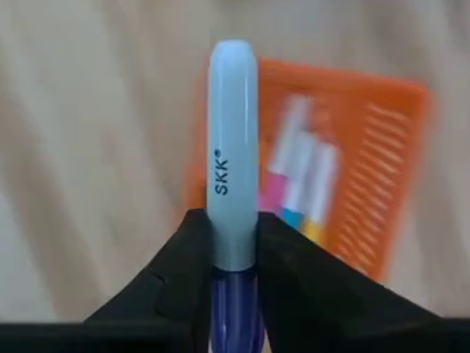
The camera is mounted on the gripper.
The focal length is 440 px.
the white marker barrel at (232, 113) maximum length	4.9 centimeters
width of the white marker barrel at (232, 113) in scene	1.1 centimeters
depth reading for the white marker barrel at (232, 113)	9.1 centimeters
